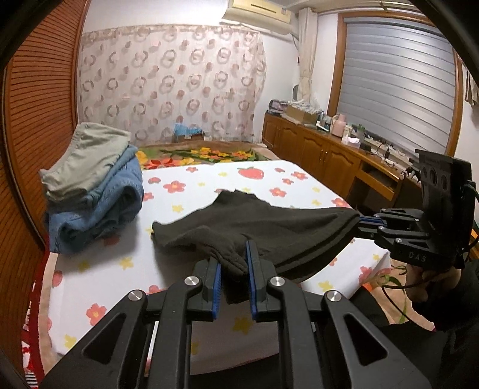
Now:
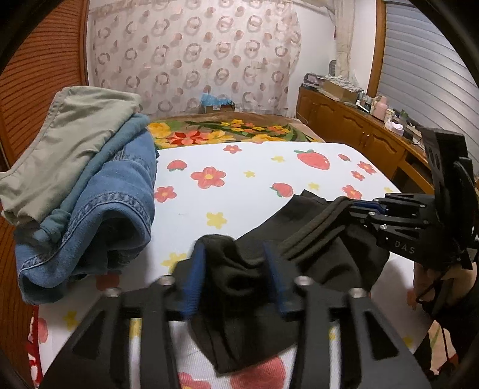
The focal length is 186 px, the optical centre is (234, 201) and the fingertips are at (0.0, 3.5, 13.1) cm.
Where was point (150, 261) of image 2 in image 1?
[138, 230]
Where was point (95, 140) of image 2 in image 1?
[112, 158]
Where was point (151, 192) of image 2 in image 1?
[142, 187]
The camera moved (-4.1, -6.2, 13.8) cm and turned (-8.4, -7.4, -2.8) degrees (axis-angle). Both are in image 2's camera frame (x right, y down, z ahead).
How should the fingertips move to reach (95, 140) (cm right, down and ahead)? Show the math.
Match in image 1: (112, 158)
Lens distortion: too large to triangulate
Estimated depth ≈ 12.2 cm
Right of the camera ≈ -12.1 cm
Down from the camera ≈ -5.3 cm
From the fingertips = (right, down, depth) - fingertips = (-12.1, -5.3, 12.2) - (0.0, 3.5, 13.1) = (-12.1, -8.8, -0.9) cm
Is that point where the fingertips would close? no
